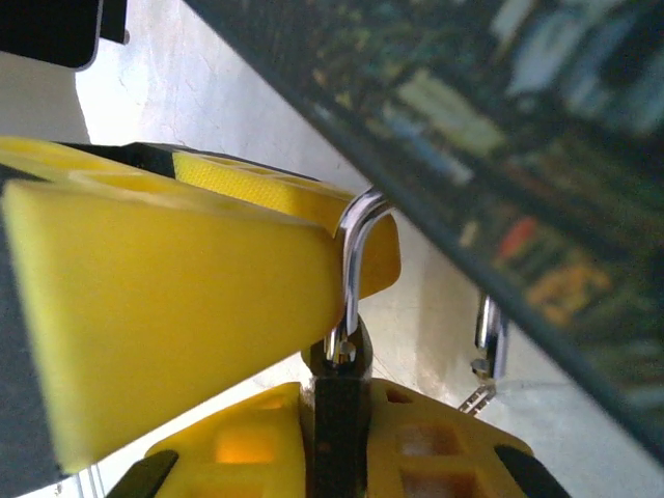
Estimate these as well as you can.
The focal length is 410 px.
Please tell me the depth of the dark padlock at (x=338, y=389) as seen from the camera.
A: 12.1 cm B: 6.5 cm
B
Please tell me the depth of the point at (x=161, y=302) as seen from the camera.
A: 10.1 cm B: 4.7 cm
B
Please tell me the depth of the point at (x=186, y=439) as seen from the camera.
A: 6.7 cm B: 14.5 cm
A
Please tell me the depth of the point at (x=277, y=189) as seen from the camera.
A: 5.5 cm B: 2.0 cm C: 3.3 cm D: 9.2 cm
D
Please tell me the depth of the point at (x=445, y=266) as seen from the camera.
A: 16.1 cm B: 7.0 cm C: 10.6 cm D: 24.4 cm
C
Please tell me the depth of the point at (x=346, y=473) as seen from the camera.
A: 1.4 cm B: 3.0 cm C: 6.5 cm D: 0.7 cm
C
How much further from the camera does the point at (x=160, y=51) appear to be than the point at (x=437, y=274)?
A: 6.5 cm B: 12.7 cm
B
